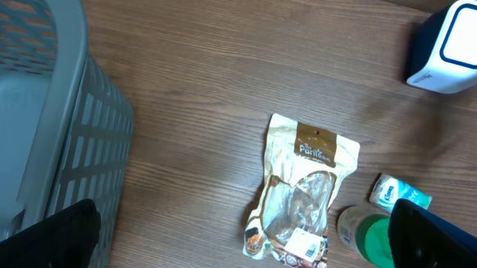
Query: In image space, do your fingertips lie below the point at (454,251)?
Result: no
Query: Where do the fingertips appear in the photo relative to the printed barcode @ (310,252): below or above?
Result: above
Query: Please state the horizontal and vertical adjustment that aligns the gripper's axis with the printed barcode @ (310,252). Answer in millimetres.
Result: 117 to the right / 270 down
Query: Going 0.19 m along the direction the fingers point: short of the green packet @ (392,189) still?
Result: yes
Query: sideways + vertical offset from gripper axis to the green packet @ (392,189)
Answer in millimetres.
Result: 251 to the right / 203 down
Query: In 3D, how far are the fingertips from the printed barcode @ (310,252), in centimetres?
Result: 35.2
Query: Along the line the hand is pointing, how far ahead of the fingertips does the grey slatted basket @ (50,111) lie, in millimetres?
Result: 71
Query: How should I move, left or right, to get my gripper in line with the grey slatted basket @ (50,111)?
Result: left
